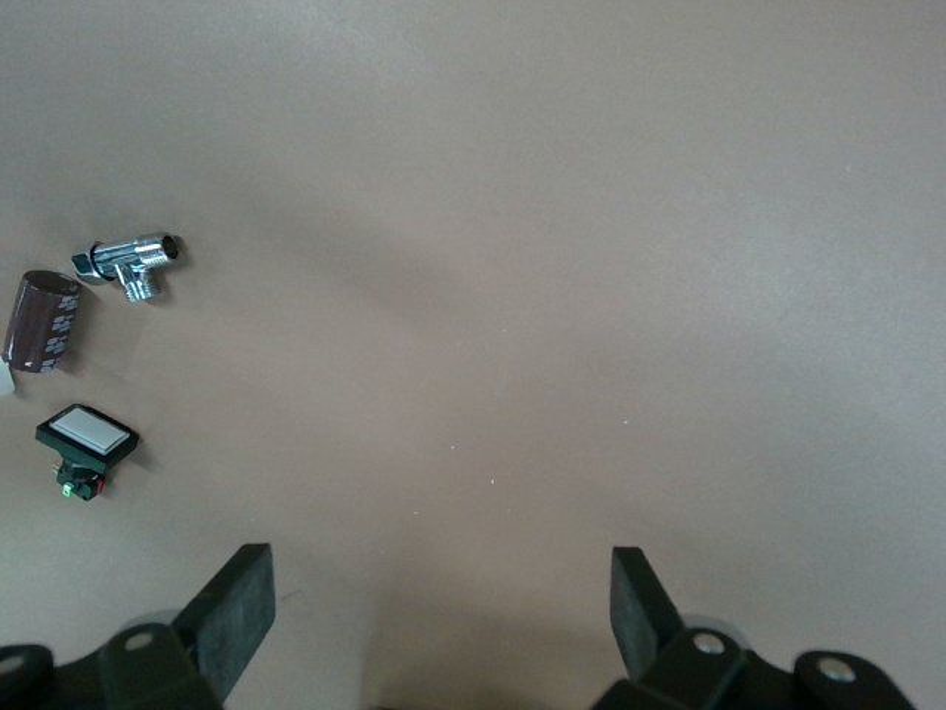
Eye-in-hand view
Check whether the short brown cylinder lies right of the TCP. (Y/N)
N
Tell me whether the jaws would still fall short of the short brown cylinder once pushed 40 centimeters along their axis. (Y/N)
N
